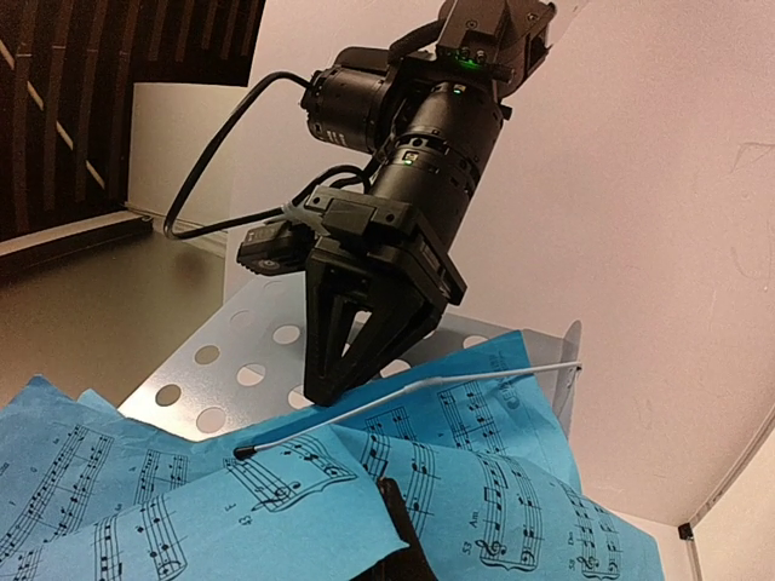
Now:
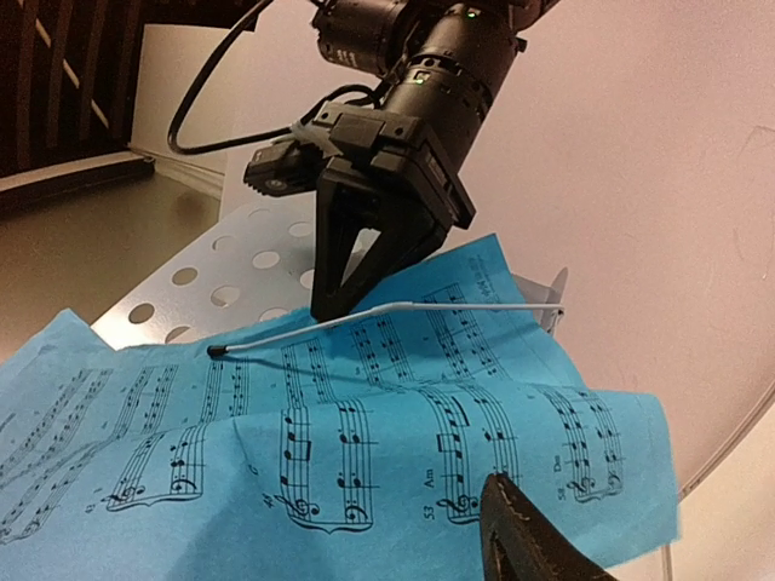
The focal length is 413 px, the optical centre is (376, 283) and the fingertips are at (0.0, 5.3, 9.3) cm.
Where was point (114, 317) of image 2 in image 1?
[140, 397]
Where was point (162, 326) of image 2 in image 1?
[191, 407]
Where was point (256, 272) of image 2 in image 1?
[278, 348]
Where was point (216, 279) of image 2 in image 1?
[239, 356]
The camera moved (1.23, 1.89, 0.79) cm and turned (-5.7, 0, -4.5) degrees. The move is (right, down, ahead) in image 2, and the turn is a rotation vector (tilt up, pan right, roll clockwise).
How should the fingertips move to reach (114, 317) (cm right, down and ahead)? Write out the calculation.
In image 1: (140, 397)
Lens distortion: too large to triangulate
Depth ≈ 24.2 cm
Right of the camera ≈ -17.9 cm
Down from the camera ≈ 2.3 cm
From the fingertips = (right, down, depth) − fingertips = (-17.9, 2.3, 24.2) − (0.0, 5.3, 9.3) = (-17.9, -3.0, 14.9) cm
Between the fingers? no
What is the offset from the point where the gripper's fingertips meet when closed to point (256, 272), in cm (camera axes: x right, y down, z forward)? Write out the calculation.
In image 1: (278, 348)
Lens distortion: small
Without the rotation = (278, 348) rotated by (5.7, 0, 4.5) degrees = (276, 299)
Parallax in y = 299 − 272 = 27 px
Pixels from centre = 299 − 283 = 16 px
Depth = (focal length × move down − pixels from centre × move ahead) / parallax = (413 × 1.89 − 16 × 0.79) / 27 = (780.57 − 12.64) / 27 = 767.93 / 27 = 28.4 cm
Right of the camera ≈ -8.5 cm
Down from the camera ≈ -0.7 cm
From the fingertips = (right, down, depth) − fingertips = (-8.5, -0.7, 28.4) − (0.0, 5.3, 9.3) = (-8.5, -6.0, 19.1) cm
Between the fingers? no
